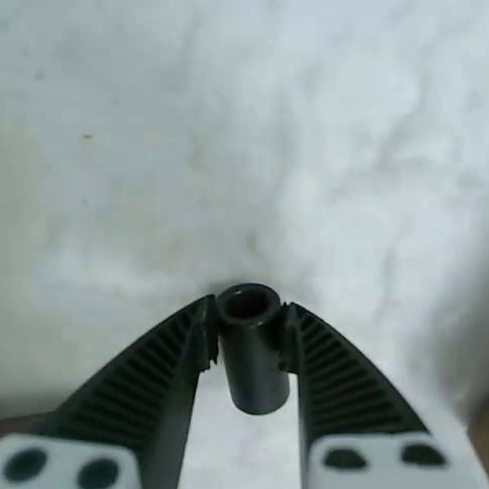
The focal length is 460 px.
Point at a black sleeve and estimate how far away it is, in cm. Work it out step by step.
Location: (252, 351)
Opposite edges: (249, 283), (261, 414)
Size in the image = √((261 - 249)² + (414 - 283)²) = 132 px
Actual size ≈ 3.7 cm
Depth = focal length · actual size / size in the image = 460 · 3.7 / 132 = 12.9 cm
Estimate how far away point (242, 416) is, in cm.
14.6
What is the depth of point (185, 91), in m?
0.111
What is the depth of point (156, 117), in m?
0.113
